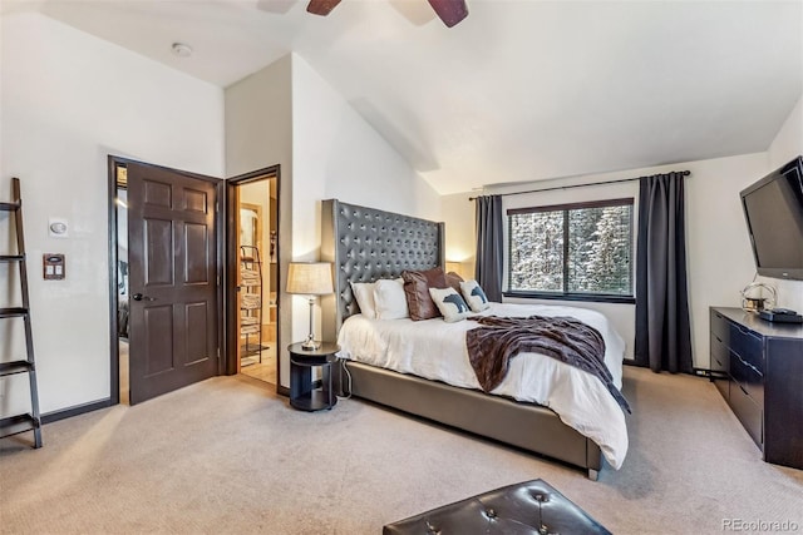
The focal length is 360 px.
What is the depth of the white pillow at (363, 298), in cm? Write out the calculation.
Endpoints: (367, 282), (368, 318)
Actual span ≈ 35.7 cm
Span in the image = sqrt((368 - 367)^2 + (318 - 282)^2) = 36 px
Distance from the camera = focal length * actual span / span in the image = 360 * 35.7 / 36 = 357.0 cm
